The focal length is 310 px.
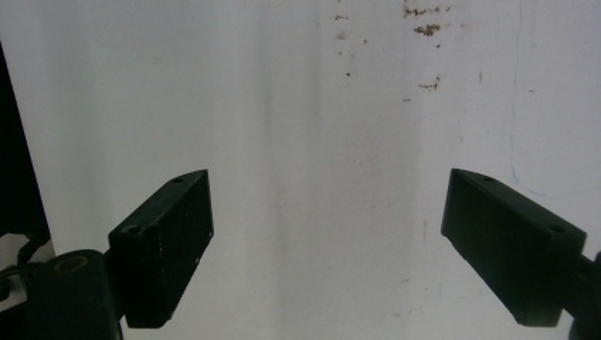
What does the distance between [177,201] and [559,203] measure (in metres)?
0.261

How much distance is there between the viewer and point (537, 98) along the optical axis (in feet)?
0.666

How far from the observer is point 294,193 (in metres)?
0.194

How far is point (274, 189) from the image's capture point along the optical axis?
192 mm

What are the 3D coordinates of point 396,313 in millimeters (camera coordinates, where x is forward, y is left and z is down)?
(221, -69, 104)

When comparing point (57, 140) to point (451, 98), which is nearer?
point (57, 140)

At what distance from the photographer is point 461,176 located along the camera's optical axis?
0.304 feet

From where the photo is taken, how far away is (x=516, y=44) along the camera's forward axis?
7.63 inches

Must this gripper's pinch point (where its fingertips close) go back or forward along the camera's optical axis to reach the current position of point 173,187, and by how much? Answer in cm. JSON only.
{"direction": "back", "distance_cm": 2.3}

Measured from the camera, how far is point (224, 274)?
0.199m

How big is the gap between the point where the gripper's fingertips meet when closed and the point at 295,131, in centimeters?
8.1

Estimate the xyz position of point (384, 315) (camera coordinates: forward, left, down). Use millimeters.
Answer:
(220, -61, 105)

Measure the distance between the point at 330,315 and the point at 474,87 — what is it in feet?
0.590

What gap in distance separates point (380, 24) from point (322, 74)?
0.148 feet

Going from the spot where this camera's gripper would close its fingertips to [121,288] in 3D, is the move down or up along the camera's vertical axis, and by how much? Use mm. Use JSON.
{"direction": "down", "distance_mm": 20}

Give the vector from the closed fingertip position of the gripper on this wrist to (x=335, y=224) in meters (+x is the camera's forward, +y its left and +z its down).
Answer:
(0.089, -0.014, 0.029)

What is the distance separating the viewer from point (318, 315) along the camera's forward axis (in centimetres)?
21.3

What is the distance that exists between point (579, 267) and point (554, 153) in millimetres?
192

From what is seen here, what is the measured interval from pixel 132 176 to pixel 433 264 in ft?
0.675

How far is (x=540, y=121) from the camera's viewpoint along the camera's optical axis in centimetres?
20.6

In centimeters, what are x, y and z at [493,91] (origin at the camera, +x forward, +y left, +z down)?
(19.8, -12.6, -5.1)

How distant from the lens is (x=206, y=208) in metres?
0.103

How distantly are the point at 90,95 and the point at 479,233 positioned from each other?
0.642 feet

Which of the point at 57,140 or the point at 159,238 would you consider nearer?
the point at 159,238

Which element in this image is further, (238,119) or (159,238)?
(238,119)
